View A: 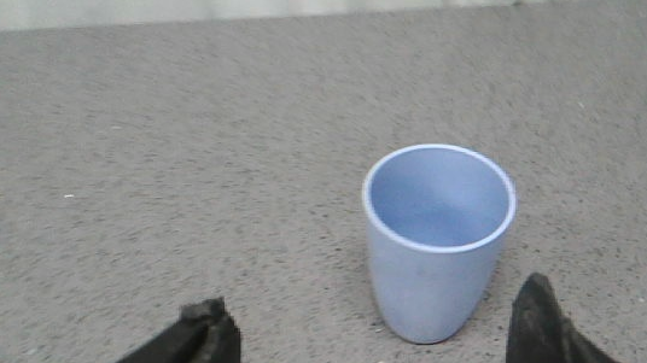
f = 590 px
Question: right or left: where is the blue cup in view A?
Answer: right

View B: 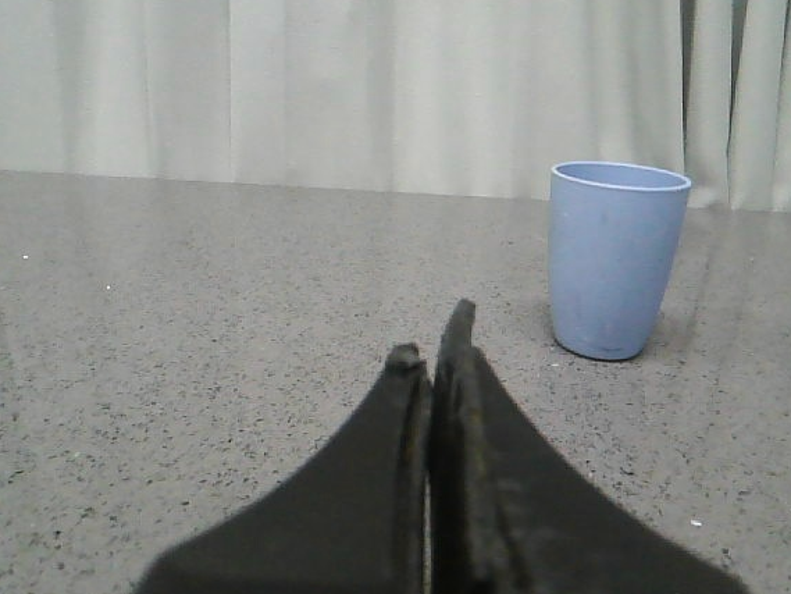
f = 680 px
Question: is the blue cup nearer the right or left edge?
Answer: right

